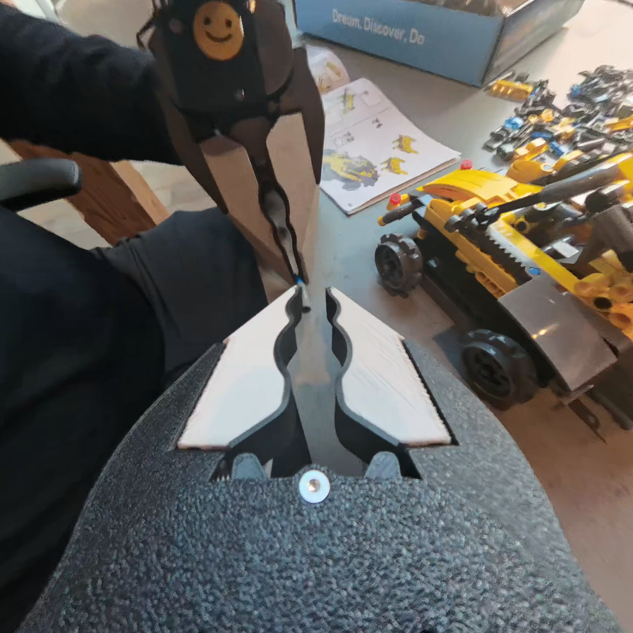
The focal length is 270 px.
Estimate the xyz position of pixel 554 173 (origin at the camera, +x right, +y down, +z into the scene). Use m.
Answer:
(0.131, -0.079, 0.147)

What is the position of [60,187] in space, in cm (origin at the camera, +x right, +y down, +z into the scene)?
(-32.4, -16.2, 33.5)

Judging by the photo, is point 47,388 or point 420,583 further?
point 47,388

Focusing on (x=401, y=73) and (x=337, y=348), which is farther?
(x=401, y=73)

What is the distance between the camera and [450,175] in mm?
176

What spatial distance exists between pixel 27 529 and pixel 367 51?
1.959 ft

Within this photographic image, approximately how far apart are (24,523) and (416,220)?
0.326 metres

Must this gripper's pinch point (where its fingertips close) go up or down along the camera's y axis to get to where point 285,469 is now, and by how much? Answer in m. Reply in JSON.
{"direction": "down", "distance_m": 0.097}

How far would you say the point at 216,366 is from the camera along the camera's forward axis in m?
0.085

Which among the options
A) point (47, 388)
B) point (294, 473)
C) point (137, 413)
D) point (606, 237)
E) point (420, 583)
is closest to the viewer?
point (420, 583)

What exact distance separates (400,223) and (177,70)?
6.72 inches

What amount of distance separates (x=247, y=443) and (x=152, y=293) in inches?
12.76

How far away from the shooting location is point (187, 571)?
4.1 cm

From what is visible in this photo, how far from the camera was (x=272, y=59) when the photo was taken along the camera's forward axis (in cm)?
14.6

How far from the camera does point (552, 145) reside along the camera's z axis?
0.785 feet

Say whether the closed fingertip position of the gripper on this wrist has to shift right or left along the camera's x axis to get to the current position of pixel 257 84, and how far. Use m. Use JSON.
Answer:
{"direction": "left", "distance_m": 0.032}

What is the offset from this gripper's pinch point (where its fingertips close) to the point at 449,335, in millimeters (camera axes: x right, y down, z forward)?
(84, 26, 15)

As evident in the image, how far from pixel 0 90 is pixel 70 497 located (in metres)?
0.333

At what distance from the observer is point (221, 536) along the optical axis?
0.147ft

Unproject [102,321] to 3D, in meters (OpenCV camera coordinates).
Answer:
(-0.186, 0.005, 0.231)

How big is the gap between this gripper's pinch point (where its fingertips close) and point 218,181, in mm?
90

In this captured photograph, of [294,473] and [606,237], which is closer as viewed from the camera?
[606,237]

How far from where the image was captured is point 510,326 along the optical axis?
140 mm

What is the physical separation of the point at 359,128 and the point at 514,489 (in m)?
0.319

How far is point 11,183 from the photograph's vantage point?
1.071 ft

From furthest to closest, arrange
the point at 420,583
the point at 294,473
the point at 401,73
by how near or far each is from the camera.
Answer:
the point at 401,73 → the point at 294,473 → the point at 420,583

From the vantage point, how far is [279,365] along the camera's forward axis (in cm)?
8.8
